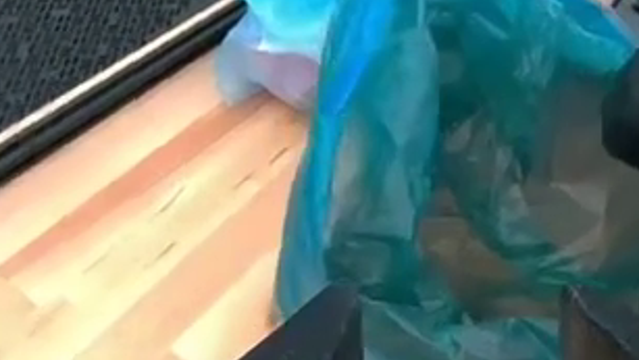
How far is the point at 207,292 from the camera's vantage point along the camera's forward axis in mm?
510

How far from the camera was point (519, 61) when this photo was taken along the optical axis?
0.352 meters

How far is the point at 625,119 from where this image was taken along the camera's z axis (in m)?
0.239

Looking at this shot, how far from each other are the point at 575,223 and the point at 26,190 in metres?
0.404

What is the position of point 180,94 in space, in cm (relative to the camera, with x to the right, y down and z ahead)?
(-12.2, -7.6, 62.6)

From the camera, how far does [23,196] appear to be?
53.8 centimetres

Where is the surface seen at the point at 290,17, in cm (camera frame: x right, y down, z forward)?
(-2.3, -13.6, 57.9)

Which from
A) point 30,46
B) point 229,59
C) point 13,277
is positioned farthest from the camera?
point 30,46

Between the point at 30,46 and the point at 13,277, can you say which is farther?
the point at 30,46

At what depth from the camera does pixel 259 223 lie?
553 millimetres

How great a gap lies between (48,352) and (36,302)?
0.128 ft

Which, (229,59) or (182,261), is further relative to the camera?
(229,59)

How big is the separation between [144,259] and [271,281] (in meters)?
0.095

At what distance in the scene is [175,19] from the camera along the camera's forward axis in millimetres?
972

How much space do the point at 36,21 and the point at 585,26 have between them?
78.3 cm

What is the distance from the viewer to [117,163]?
57.0 cm

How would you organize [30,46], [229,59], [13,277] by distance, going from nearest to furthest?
[13,277] → [229,59] → [30,46]

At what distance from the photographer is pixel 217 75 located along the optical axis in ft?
2.011

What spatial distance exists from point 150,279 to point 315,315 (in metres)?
0.442

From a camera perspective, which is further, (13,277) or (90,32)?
(90,32)

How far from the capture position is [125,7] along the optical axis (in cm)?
97.0

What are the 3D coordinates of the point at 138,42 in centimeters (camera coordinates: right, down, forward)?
(-23.5, -18.0, 93.0)

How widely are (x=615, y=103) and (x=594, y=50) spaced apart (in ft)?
0.341
